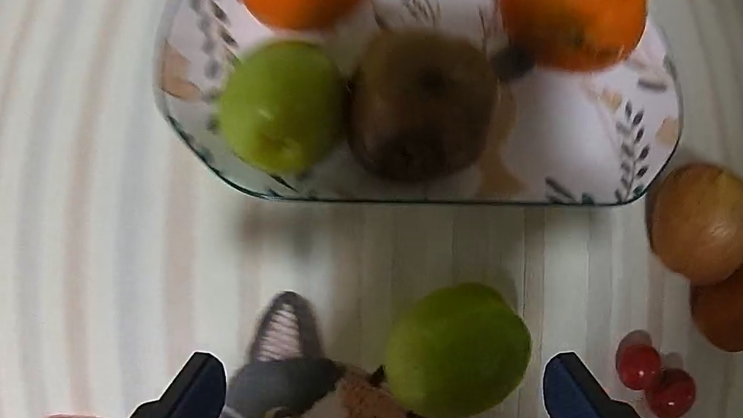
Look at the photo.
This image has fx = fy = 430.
Q1. To grasp the green fruit @ (x=459, y=349), what opening width is needed in mm? Tell me briefly.
A1. Looks like 57 mm.

Q2. Depth of the brown kiwi-like fruit @ (x=424, y=88) from the viewer in mm? Answer in a sentence.
A2. The depth is 136 mm.

Q3. Which one is less deep in the scene, the green fruit @ (x=459, y=349) or the floral plate @ (x=569, y=139)? Tell me briefly.
A3. The green fruit, I think.

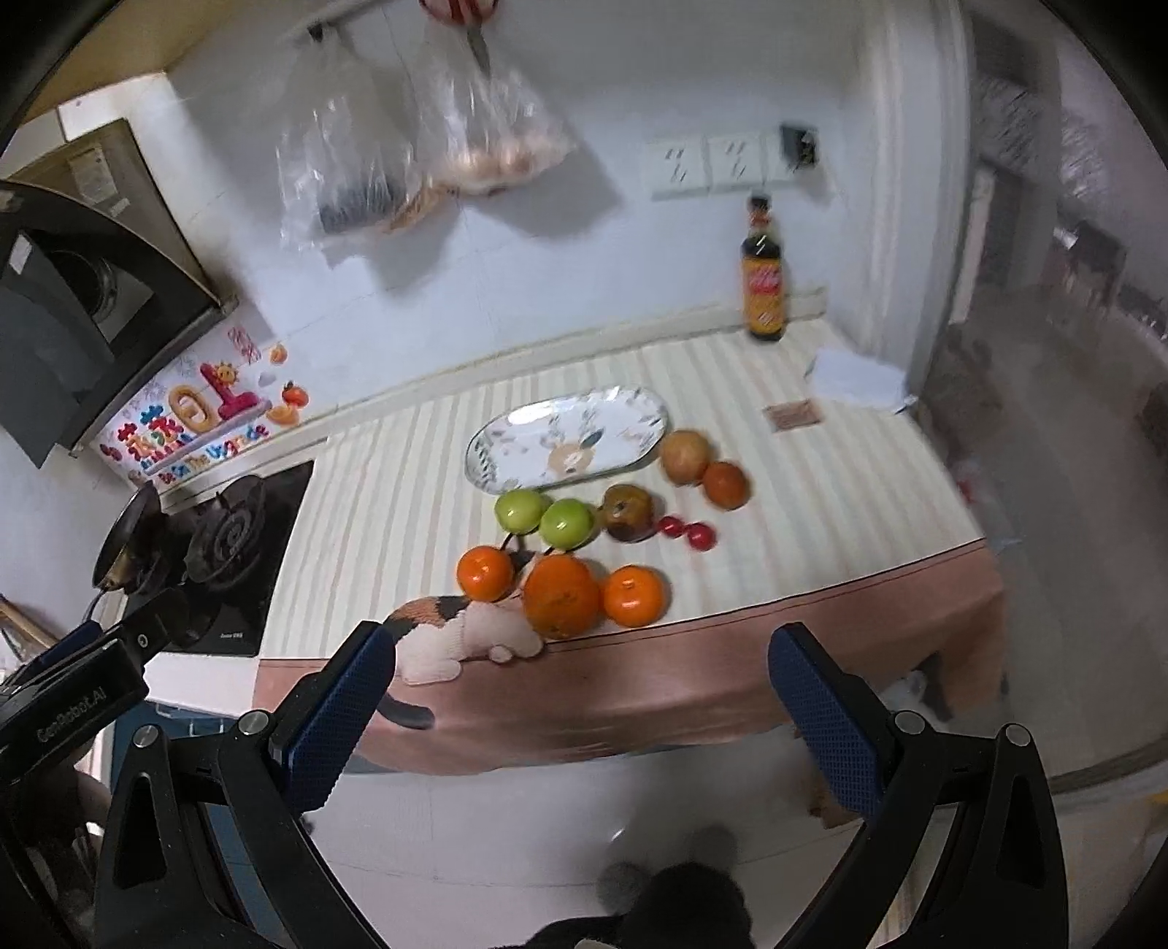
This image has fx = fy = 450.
Q4. Depth of the plate @ (x=593, y=433) from the viewer in mm? Answer in a sentence.
A4. The depth is 620 mm.

